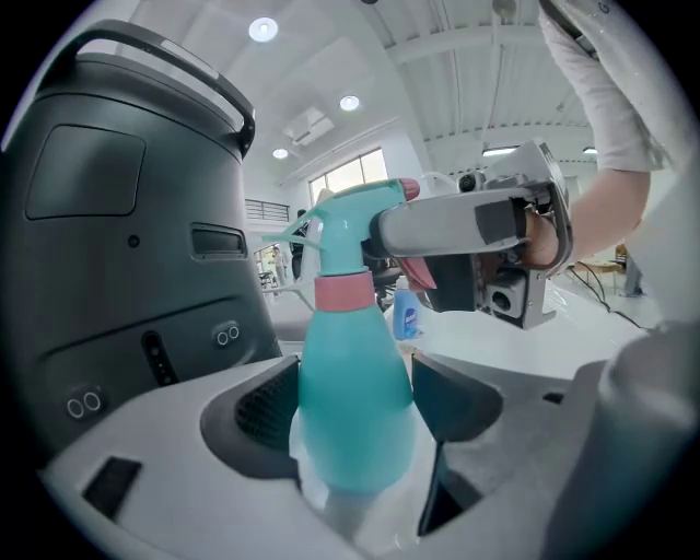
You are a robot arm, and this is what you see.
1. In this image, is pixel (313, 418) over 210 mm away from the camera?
No
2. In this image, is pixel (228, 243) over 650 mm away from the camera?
No
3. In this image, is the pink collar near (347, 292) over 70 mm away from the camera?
Yes
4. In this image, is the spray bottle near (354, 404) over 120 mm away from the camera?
No
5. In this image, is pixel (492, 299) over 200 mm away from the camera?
No
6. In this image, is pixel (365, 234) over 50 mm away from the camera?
Yes
